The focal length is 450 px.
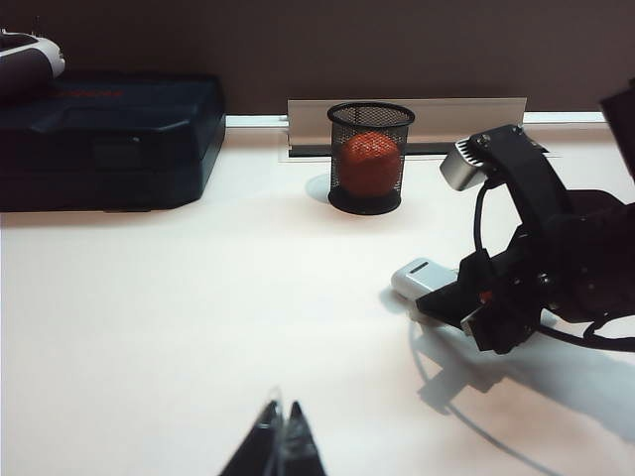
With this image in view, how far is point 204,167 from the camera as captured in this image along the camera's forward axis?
0.52m

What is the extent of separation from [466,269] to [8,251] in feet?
1.30

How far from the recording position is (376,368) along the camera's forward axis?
29.6 cm

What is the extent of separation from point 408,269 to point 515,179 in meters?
0.13

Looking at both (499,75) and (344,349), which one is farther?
(499,75)

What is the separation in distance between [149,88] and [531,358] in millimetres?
525

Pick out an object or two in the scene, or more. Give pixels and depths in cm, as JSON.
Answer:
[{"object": "wireless headphone case", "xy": [422, 278], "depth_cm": 35.1}]

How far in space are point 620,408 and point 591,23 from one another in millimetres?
622

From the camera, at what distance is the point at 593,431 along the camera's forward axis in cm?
25.7

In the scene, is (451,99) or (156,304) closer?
(156,304)

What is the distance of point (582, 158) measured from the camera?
2.059ft

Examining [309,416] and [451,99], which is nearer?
[309,416]

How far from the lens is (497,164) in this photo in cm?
26.4

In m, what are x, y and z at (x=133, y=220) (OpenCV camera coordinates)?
(-0.198, -0.019, 0.464)

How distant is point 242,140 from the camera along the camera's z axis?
0.68 meters

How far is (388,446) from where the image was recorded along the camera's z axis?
0.25m

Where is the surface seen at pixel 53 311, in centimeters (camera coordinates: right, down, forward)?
(-20.5, 5.5, 34.0)

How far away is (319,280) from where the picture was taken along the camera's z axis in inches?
14.91
